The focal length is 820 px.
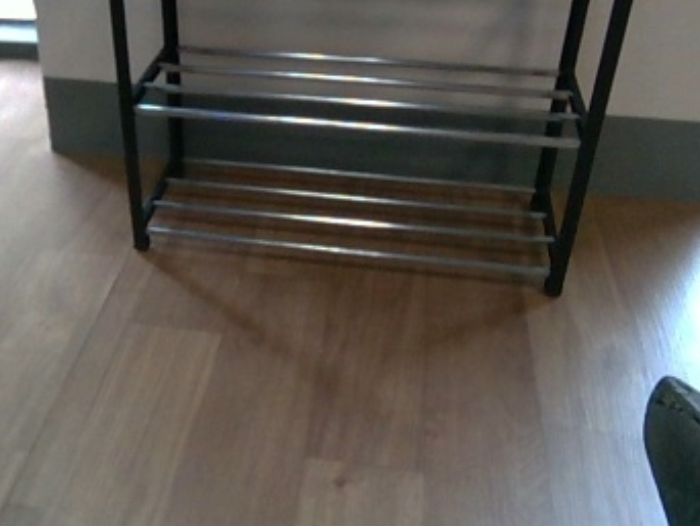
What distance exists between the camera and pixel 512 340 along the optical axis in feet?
3.067

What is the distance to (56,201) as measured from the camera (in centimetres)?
109.2

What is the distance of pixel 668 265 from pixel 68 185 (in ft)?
2.632

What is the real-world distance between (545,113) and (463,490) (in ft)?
1.672

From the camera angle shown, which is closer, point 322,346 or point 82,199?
point 322,346

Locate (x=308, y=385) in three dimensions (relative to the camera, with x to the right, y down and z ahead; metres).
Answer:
(-0.045, 0.127, 0.856)

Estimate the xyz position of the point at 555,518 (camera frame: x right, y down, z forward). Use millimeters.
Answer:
(176, 222, 752)

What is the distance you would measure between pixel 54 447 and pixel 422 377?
1.247ft

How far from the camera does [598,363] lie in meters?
0.914

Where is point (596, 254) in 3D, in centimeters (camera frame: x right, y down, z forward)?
(30.6, -1.2, 107.3)

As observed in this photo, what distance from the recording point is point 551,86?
3.589ft

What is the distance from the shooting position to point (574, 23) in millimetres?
1014

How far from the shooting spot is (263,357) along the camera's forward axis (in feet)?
2.900

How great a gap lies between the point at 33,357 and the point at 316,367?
30.7cm

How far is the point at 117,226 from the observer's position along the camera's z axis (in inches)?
41.51

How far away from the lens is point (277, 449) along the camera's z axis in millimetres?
790

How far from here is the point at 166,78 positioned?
1113 mm

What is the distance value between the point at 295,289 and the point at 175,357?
0.173 meters

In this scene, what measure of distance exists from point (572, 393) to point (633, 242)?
30.7 cm
